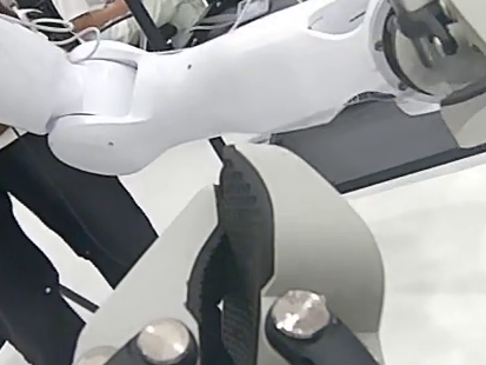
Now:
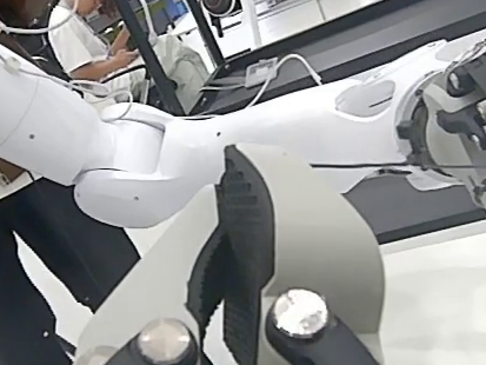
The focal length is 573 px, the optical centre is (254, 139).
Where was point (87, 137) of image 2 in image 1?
[52, 80]
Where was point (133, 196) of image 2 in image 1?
[107, 141]
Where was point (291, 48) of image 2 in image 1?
out of view
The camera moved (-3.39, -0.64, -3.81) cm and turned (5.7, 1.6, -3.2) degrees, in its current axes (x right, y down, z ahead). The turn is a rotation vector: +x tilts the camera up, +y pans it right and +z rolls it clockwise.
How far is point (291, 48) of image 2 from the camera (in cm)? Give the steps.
In image 1: out of view, so can't triangulate
Depth by eye ≈ 116.1 cm
